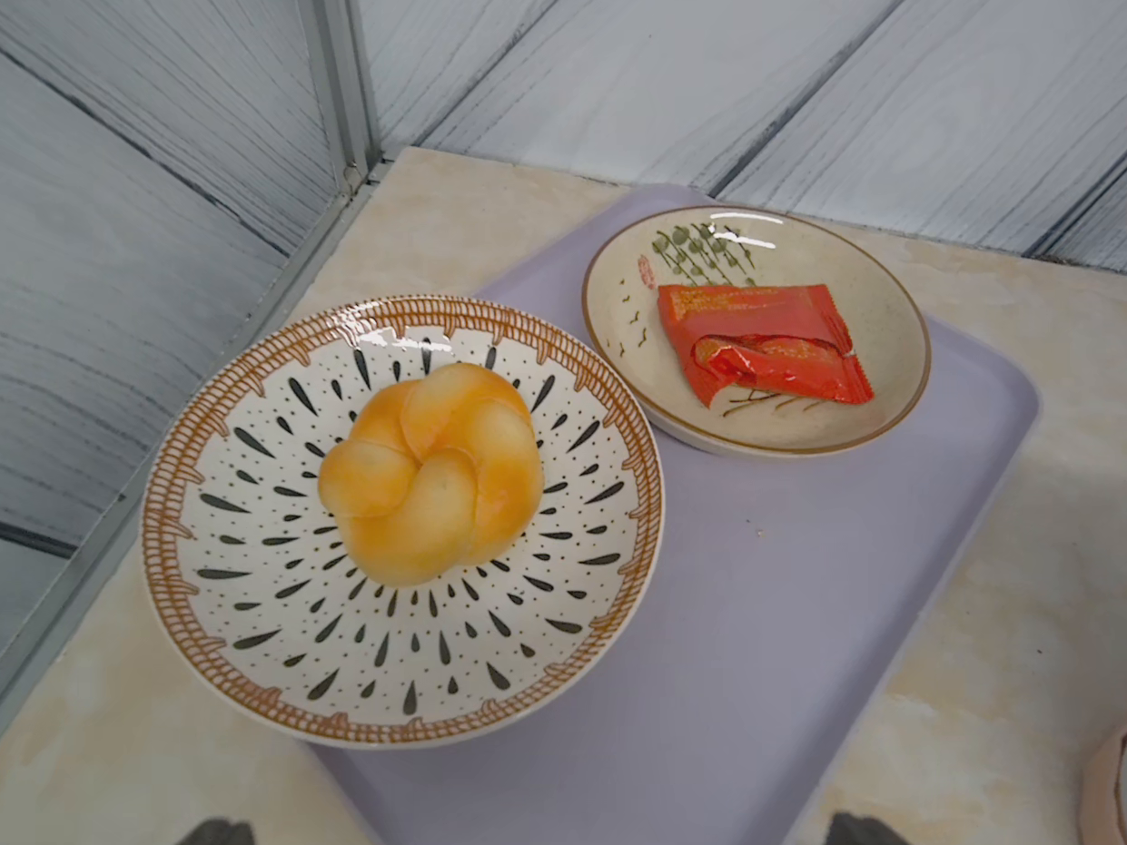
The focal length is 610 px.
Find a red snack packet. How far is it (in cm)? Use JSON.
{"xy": [764, 338], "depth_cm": 31.9}
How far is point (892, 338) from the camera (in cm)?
32.6
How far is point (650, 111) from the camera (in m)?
0.420
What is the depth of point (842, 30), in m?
0.365
